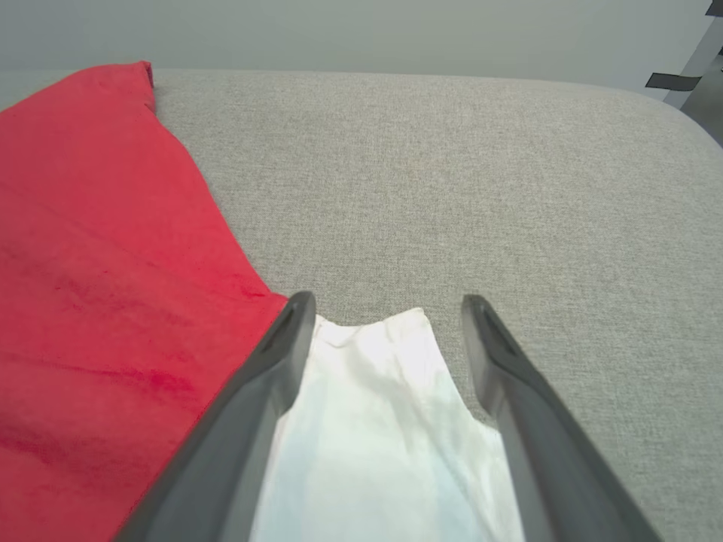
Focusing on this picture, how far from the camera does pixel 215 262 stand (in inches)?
7.18

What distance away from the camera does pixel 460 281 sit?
181 millimetres

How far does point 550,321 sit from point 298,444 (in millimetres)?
123

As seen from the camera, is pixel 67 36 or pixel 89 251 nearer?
pixel 89 251

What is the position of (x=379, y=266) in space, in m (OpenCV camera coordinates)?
(0.009, -0.002, 0.186)

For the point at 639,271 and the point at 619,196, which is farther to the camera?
the point at 619,196

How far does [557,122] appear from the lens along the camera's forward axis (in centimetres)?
27.0

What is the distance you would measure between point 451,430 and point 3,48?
0.828 metres

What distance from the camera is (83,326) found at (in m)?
0.159

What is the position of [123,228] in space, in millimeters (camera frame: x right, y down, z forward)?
(-125, -22, 196)

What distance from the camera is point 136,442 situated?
0.130 m

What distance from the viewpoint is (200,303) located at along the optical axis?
0.159 metres

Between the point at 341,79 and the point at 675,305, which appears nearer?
the point at 675,305

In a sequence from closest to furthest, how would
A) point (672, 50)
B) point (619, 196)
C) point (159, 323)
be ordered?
point (159, 323) < point (619, 196) < point (672, 50)

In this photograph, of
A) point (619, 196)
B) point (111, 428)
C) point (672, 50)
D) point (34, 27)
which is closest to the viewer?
point (111, 428)

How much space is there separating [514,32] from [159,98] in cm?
40.6

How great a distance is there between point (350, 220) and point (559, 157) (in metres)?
0.152

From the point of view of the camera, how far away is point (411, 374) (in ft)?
0.473

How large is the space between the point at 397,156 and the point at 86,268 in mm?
178

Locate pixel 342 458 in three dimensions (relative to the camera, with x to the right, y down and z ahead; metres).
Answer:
(-0.007, 0.068, 0.134)

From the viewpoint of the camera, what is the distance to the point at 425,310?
0.562ft

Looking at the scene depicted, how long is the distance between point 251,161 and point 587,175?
0.707 feet

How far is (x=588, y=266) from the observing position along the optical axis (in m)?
0.189
